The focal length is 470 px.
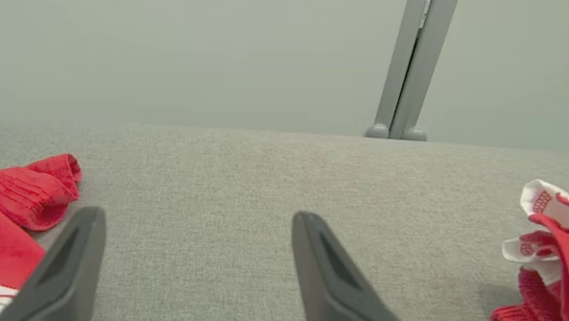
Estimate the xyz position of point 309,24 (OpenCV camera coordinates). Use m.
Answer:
(0.036, -0.215, 0.788)

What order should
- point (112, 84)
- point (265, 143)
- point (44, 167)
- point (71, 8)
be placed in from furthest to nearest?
point (112, 84), point (71, 8), point (265, 143), point (44, 167)

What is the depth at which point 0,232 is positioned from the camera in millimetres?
235

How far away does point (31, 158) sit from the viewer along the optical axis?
377mm

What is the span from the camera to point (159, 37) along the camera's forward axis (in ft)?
2.498

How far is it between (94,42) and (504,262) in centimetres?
66.6

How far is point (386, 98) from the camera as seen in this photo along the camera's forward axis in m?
0.867

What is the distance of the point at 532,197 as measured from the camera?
283 millimetres

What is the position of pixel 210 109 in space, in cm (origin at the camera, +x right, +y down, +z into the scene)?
(-13.0, -9.1, 82.9)

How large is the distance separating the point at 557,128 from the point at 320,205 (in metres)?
0.708

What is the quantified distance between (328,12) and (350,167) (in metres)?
0.422

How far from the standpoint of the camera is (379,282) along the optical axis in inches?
11.89

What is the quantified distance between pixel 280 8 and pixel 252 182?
0.461 metres

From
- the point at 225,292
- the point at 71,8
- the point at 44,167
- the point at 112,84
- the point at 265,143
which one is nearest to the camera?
the point at 225,292

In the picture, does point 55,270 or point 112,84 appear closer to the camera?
point 55,270

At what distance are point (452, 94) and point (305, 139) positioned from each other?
46.9cm

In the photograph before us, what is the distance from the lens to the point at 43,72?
29.77 inches

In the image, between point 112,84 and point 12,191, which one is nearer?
point 12,191

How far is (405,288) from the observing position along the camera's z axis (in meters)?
0.300

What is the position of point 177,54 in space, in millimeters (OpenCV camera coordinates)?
(-178, -178, 777)

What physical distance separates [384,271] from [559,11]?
0.687 m

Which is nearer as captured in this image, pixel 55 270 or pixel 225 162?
pixel 55 270

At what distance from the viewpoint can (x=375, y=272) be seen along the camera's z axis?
31.0 centimetres
